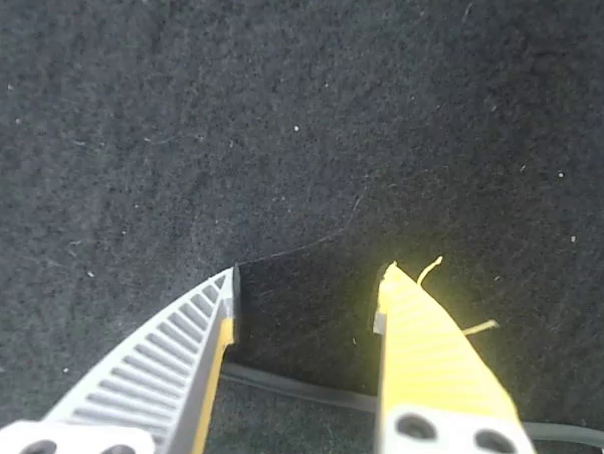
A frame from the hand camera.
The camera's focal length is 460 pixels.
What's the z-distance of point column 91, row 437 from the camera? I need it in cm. 6.7 cm.
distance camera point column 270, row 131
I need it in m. 0.114 m.
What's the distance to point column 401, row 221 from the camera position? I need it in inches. 4.8 in.
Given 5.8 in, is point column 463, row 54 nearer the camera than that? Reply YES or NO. YES.
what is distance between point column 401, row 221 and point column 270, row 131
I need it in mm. 42 mm.
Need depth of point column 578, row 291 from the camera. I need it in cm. 13.3 cm.
